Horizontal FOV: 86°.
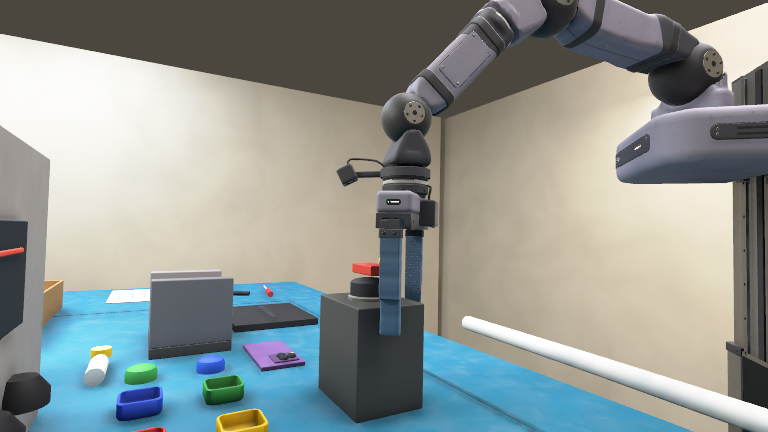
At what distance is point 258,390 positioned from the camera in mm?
609

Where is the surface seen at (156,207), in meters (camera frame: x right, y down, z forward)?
(-1.238, -0.046, 2.265)

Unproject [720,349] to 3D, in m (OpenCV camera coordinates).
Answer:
(1.346, 0.534, 1.664)

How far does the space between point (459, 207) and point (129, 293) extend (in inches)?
87.23

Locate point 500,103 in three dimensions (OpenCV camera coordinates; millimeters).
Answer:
(773, -747, 2762)

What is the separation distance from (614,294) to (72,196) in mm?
2737

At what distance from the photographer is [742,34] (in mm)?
1638

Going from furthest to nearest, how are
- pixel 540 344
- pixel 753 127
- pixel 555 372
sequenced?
pixel 555 372 → pixel 540 344 → pixel 753 127

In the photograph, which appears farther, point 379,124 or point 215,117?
point 379,124

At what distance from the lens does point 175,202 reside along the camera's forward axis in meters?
2.311

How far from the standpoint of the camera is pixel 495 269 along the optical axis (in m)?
2.749

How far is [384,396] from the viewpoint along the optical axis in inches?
20.84

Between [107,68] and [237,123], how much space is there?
683 mm

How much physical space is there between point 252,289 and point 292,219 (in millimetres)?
1059

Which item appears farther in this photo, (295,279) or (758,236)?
(295,279)

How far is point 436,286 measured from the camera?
318.5cm

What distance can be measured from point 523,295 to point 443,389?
206.9 cm

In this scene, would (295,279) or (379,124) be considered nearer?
(295,279)

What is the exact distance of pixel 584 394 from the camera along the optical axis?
0.619 meters

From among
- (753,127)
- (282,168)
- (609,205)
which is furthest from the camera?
(282,168)

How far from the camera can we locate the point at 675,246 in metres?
1.819

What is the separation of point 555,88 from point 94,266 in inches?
104.97

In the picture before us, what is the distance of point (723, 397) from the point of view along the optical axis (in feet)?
1.725
